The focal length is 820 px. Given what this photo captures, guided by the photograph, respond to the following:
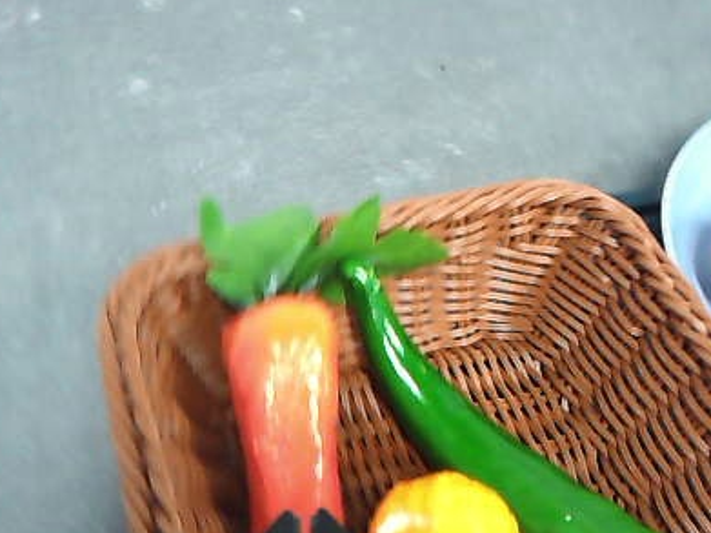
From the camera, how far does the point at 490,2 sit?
1.652ft

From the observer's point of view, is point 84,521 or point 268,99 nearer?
point 84,521

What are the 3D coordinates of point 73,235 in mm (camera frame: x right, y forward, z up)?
(-127, 370, 14)

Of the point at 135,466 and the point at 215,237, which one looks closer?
the point at 135,466

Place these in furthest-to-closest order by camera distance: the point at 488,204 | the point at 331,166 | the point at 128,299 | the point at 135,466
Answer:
1. the point at 331,166
2. the point at 488,204
3. the point at 128,299
4. the point at 135,466

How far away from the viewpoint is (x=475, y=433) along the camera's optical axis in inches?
10.83

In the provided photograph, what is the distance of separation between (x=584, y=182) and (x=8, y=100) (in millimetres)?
292

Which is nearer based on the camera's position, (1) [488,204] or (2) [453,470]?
(2) [453,470]

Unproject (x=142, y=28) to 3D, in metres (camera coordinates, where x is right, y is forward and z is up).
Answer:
(-0.119, 0.469, 0.132)

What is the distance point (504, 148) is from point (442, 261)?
131 mm

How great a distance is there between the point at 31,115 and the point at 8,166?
3.7 cm

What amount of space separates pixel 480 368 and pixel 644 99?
21.1 cm

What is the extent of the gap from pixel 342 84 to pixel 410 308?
17.5cm

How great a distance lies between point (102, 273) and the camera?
1.170ft

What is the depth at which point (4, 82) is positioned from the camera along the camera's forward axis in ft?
1.420

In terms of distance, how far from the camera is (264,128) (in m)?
0.423

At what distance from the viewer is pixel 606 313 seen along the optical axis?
0.311m

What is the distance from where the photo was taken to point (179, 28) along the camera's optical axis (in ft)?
1.546

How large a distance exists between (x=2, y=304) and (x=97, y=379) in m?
0.058

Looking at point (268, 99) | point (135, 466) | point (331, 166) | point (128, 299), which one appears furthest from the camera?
point (268, 99)

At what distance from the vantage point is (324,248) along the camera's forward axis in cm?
28.0

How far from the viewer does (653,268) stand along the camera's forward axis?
11.57 inches

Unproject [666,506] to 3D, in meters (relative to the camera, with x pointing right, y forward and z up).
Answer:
(0.104, 0.278, -0.081)
